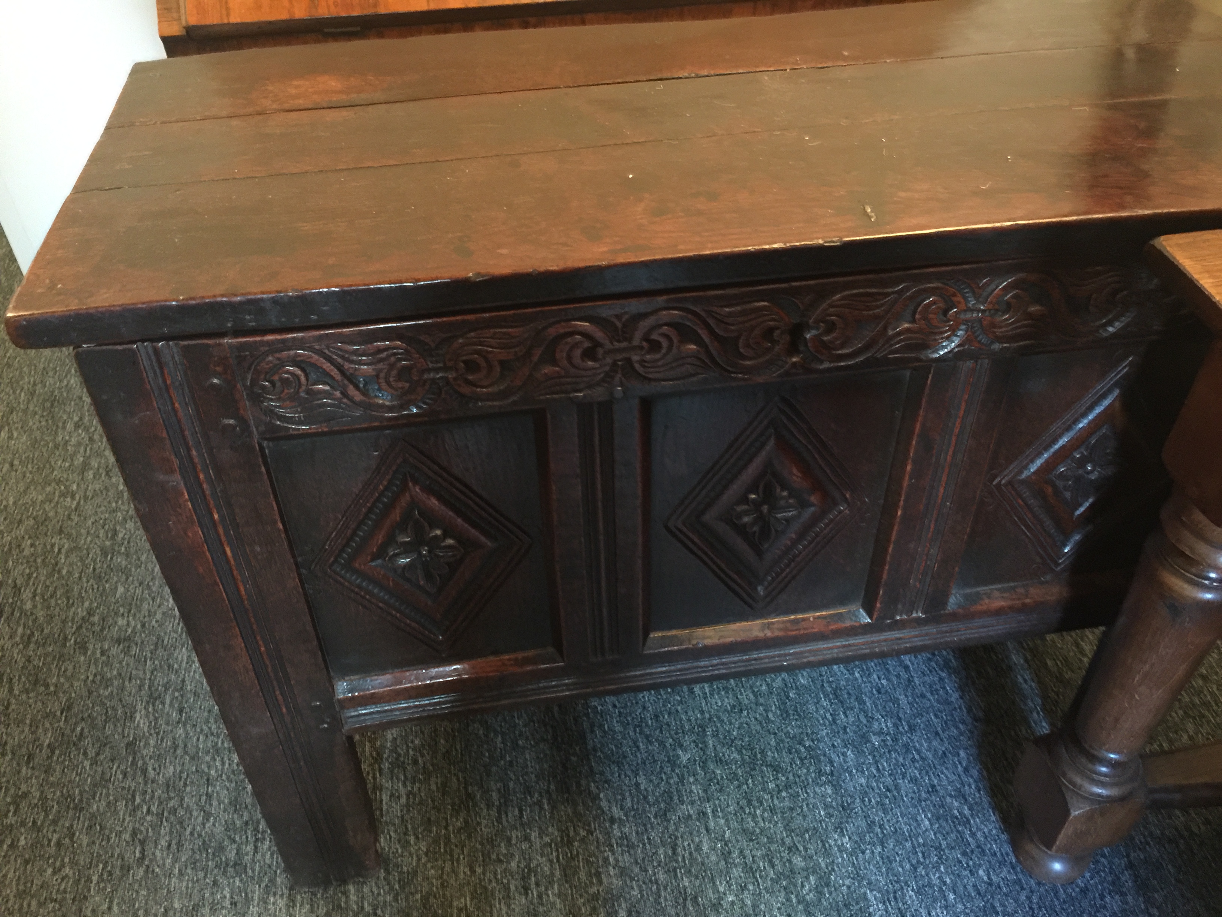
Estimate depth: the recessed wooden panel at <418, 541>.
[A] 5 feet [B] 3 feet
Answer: [A] 5 feet
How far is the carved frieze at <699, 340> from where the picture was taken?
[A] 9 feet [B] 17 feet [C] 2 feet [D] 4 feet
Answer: [D] 4 feet
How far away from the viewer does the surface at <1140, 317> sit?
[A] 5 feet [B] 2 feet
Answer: [A] 5 feet
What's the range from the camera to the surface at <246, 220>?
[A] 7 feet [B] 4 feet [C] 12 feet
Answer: [B] 4 feet
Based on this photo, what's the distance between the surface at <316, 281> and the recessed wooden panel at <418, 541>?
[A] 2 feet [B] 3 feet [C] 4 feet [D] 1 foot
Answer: [D] 1 foot
